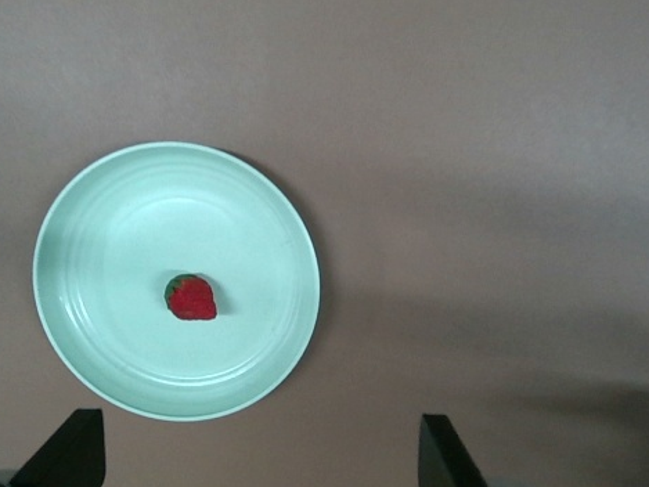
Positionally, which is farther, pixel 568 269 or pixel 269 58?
pixel 568 269

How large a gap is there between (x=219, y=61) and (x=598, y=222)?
288 millimetres

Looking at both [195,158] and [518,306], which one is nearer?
[195,158]

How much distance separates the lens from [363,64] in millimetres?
362

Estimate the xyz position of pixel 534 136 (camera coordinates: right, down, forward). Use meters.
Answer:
(0.144, -0.074, 0.375)

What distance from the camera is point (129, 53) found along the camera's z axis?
14.02 inches

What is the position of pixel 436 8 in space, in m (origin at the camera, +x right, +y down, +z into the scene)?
(0.074, -0.155, 0.356)

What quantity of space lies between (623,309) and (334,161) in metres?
0.238

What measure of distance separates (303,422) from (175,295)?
145 millimetres

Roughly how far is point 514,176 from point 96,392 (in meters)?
0.333

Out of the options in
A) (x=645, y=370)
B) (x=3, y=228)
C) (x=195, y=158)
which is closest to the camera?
(x=195, y=158)

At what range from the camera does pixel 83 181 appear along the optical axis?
0.351m

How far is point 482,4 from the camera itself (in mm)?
357

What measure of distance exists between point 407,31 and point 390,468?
324 millimetres

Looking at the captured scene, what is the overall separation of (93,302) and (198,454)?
0.477 feet

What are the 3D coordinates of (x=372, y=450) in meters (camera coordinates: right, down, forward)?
(0.037, 0.161, 0.419)

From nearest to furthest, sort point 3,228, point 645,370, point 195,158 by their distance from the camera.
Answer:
1. point 195,158
2. point 3,228
3. point 645,370

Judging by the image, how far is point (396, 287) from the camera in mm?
394

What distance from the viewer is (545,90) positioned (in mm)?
369

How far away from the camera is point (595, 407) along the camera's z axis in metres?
0.416

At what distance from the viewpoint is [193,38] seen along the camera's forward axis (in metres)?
0.356

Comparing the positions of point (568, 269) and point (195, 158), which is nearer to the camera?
point (195, 158)

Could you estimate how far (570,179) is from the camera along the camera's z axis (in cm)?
38.1
